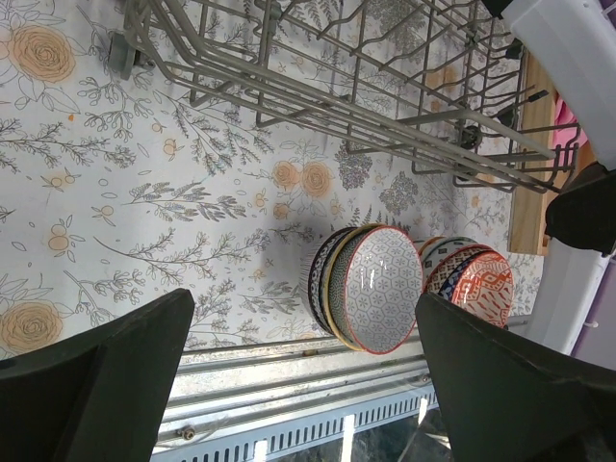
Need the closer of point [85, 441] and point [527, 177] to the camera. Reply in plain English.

That would be point [85, 441].

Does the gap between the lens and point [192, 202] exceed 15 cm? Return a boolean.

true

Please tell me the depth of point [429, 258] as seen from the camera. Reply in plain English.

Point [429, 258] sits about 43 cm away.

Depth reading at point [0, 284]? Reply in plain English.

It's 27 cm away.

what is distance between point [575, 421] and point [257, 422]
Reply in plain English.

Just about 39 cm.

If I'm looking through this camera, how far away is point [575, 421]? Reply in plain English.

Depth: 6 cm.

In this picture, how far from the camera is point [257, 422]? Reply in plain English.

Estimated at 40 cm.

